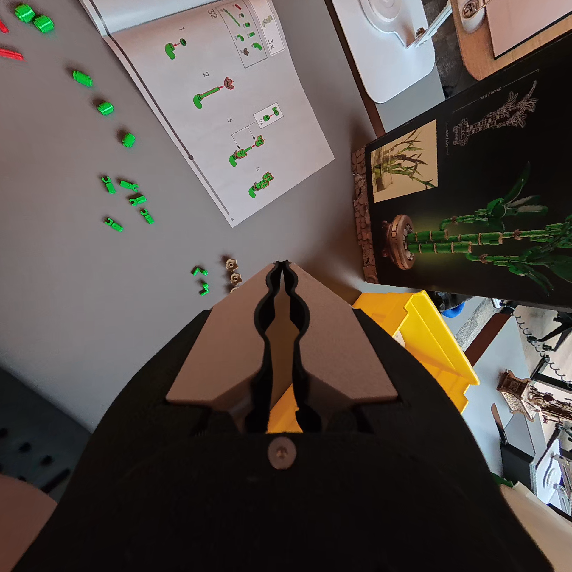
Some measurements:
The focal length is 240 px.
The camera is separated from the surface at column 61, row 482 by 0.219 m.
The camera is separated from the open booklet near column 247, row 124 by 0.274 m.
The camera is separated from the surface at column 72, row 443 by 0.222 m.
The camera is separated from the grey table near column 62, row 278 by 0.218 m.
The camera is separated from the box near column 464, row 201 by 0.233 m.
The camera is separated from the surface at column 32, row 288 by 0.210 m.
